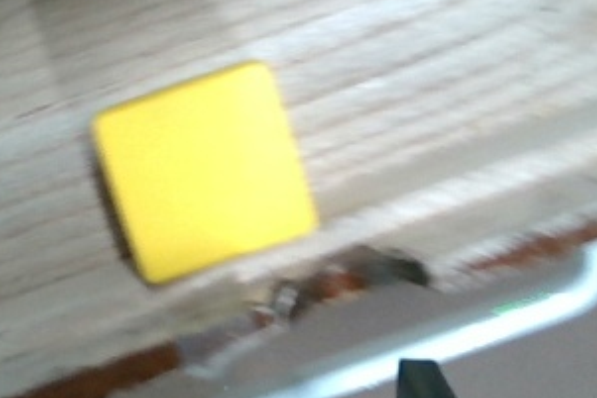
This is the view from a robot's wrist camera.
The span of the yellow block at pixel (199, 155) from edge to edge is 5.0cm.
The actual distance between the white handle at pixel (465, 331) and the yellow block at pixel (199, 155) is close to 9.8cm.
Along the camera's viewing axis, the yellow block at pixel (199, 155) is 20.3cm out.
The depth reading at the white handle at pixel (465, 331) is 22.7cm.
